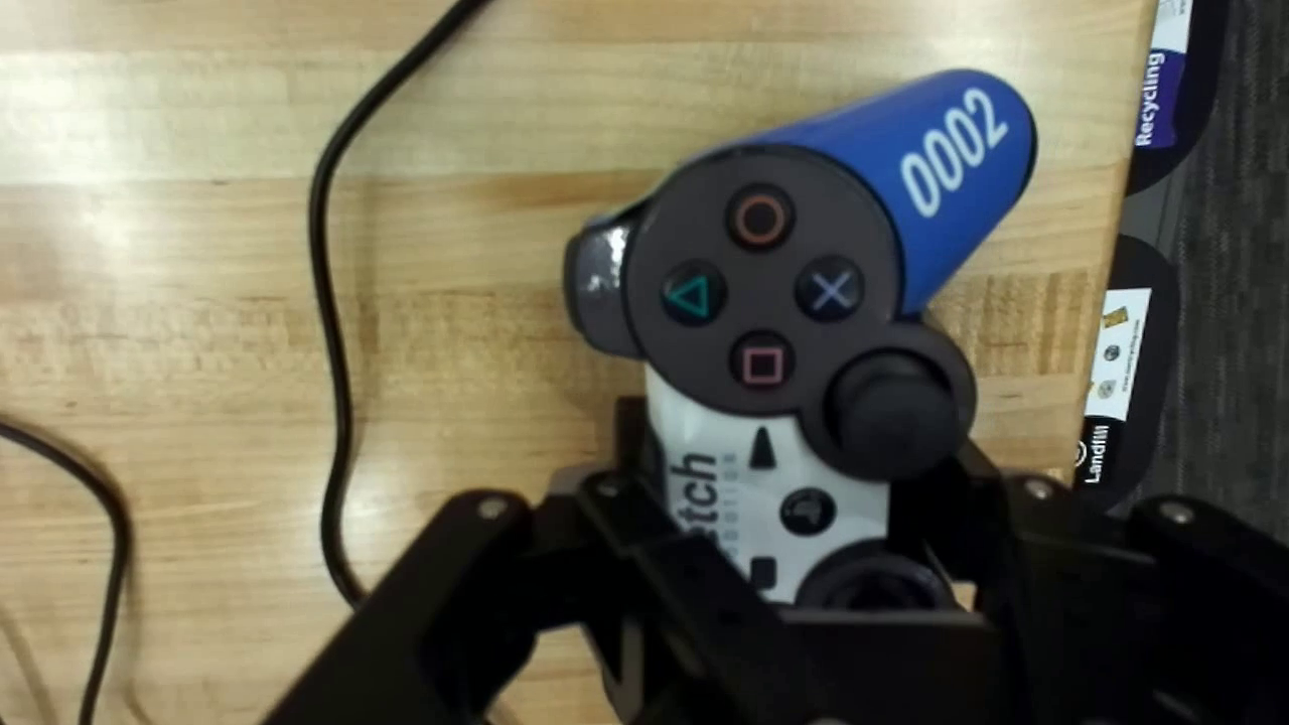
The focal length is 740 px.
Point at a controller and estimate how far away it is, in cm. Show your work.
Position in the image: (753, 283)
Edges: (758, 134), (929, 467)
Apparent span = sqrt((929 - 758)**2 + (467 - 134)**2) = 374 px
Actual span ~ 6.5 cm
Depth = focal length * actual span / apparent span = 740 * 6.5 / 374 = 12.9 cm
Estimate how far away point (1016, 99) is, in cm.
14.4
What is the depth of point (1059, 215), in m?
0.176
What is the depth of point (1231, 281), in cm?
92.4
